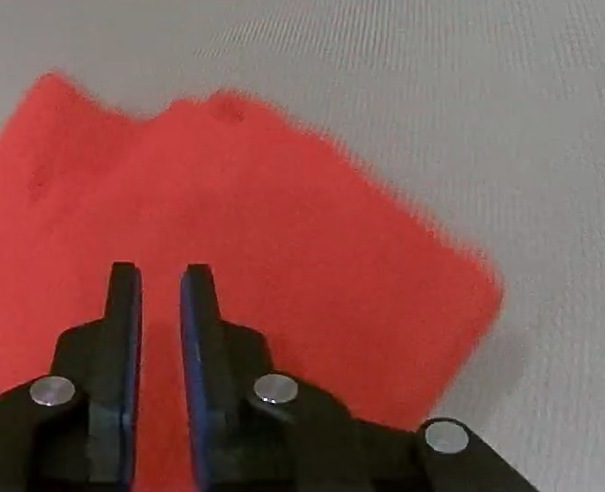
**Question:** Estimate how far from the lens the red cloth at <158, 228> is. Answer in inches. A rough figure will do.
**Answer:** Depth: 8 inches.

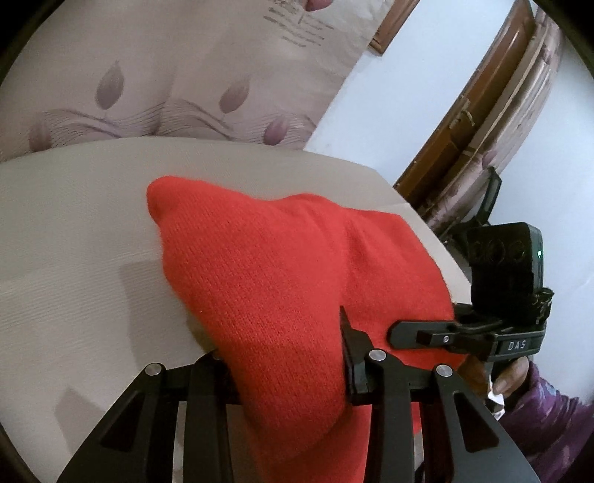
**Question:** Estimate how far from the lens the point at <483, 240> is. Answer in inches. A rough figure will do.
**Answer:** Depth: 6 inches.

